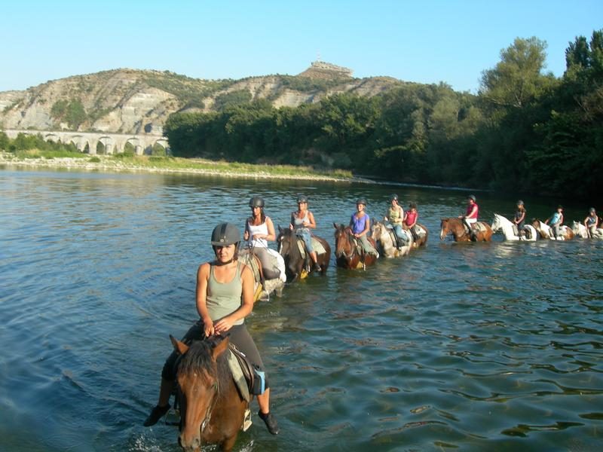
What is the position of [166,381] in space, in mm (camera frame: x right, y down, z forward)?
(-1387, 1595, 5410)

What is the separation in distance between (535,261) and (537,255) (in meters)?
1.41

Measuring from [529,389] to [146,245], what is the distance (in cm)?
1353

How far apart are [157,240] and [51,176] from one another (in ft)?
128

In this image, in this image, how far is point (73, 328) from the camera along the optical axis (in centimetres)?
979

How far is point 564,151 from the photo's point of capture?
43469 millimetres

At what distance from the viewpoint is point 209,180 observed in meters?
59.3

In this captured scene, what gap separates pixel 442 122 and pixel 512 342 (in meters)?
61.6

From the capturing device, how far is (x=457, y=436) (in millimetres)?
6344

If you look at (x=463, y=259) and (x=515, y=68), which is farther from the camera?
(x=515, y=68)

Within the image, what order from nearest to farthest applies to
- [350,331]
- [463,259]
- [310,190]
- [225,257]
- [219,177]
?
[225,257] < [350,331] < [463,259] < [310,190] < [219,177]

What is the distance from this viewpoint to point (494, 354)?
8.95 m

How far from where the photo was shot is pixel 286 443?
6.20 m

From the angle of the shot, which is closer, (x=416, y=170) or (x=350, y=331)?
(x=350, y=331)

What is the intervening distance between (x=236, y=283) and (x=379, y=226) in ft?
38.2

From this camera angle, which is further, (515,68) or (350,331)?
(515,68)

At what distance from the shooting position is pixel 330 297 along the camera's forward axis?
40.6 feet

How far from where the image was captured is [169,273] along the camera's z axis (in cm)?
1406

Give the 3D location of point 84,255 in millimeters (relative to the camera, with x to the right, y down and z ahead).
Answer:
(-6533, 894, 15859)

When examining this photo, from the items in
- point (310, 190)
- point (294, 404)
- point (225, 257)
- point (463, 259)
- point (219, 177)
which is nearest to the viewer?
point (225, 257)

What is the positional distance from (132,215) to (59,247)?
8973 millimetres

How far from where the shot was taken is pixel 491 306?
1180 cm

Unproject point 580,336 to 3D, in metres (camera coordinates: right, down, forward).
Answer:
(5.23, 2.08, 9.92)
